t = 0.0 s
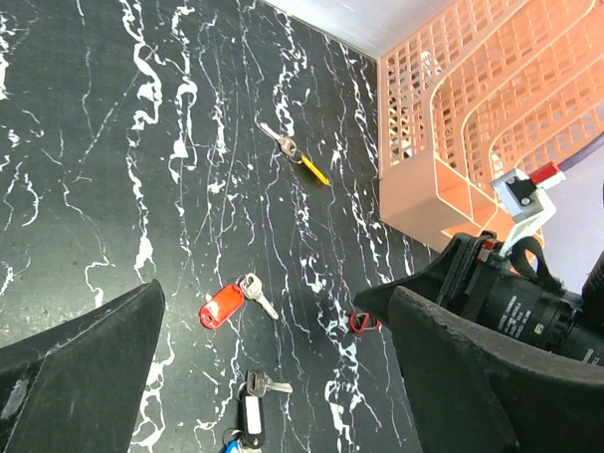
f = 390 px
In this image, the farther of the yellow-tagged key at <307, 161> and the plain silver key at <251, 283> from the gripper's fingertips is the yellow-tagged key.
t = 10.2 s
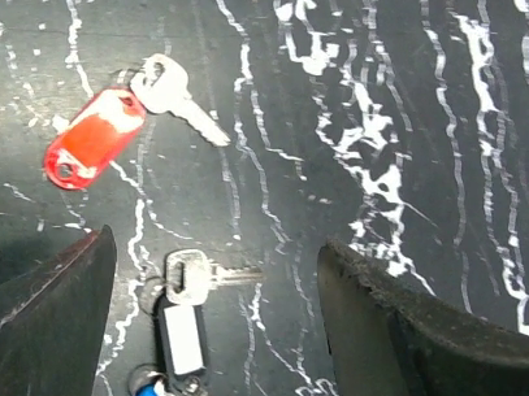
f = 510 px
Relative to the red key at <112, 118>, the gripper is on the right.
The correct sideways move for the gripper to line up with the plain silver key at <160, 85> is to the left.
